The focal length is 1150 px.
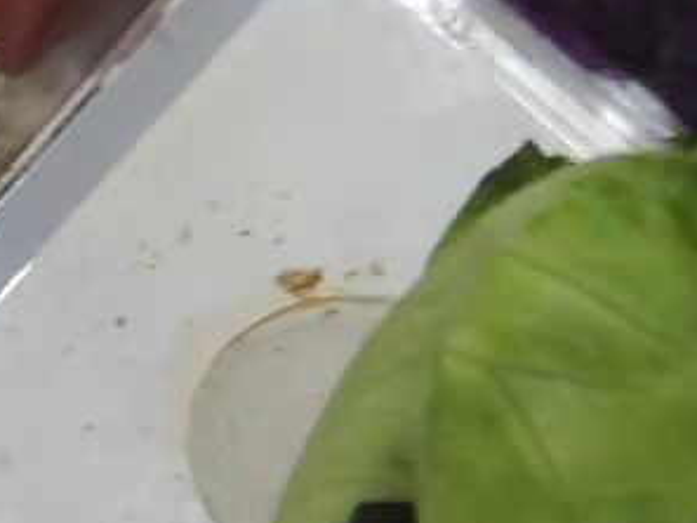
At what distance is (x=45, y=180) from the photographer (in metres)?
0.348

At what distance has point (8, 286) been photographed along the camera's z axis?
36.1 cm

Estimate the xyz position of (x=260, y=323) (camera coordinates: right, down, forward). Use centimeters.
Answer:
(-2.5, 1.8, 33.2)

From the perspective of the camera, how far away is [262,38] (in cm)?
35.2

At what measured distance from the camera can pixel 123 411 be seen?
35.1 cm

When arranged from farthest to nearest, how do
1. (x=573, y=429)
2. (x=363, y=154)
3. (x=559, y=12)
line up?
1. (x=363, y=154)
2. (x=559, y=12)
3. (x=573, y=429)

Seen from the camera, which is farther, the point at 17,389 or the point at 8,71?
the point at 17,389

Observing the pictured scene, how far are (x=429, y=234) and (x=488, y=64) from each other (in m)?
0.053

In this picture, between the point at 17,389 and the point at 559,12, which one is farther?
the point at 17,389

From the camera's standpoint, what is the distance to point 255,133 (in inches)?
13.77

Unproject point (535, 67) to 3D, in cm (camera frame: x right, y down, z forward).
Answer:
(5.5, -5.7, 33.3)

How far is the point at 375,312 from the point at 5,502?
0.129 meters

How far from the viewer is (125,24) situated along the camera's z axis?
13.64 inches

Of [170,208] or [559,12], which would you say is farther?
[170,208]

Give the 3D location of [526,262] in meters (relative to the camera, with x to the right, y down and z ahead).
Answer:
(0.016, 0.000, 0.102)

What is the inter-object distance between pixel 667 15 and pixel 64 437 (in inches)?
8.40

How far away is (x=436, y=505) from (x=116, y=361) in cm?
26.6

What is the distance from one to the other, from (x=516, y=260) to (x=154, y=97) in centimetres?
26.6

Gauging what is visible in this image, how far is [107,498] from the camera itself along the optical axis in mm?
351

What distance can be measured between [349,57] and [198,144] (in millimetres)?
53

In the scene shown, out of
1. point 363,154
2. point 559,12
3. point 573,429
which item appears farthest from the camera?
point 363,154

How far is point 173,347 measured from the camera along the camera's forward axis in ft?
1.147

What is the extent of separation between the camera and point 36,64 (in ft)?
1.131
